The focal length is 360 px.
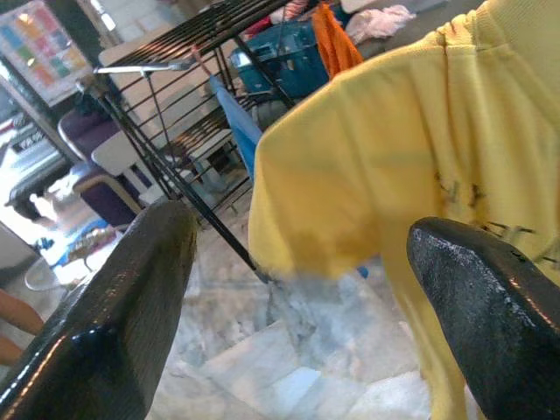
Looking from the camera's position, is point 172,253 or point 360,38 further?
point 360,38

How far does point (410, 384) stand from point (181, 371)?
750mm

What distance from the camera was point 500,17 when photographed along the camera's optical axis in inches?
6.61

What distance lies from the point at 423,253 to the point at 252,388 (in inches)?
42.21

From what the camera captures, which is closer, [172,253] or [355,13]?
[172,253]

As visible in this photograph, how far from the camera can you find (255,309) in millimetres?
1273

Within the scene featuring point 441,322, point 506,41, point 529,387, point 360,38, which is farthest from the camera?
point 360,38

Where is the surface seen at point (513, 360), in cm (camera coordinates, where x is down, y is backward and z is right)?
(2.6, -6.2, 4.1)

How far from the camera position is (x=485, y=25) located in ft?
0.57

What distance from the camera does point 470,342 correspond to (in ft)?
0.24

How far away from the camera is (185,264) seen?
0.278ft

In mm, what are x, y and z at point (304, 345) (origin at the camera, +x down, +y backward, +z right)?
(410, -1069, 65)

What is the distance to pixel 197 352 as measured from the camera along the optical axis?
1.23m

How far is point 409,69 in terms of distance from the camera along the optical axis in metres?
0.20

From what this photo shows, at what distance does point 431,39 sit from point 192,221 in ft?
0.58

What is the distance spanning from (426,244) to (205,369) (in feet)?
4.00

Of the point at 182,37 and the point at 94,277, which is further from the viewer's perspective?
the point at 182,37

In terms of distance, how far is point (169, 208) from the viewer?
86 mm

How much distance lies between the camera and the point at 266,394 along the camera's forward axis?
99.4cm

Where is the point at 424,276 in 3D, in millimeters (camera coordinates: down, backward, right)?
(17, -93, 38)

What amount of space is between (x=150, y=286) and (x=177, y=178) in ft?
4.18

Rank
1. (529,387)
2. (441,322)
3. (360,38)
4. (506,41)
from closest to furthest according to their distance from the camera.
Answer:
(529,387), (441,322), (506,41), (360,38)
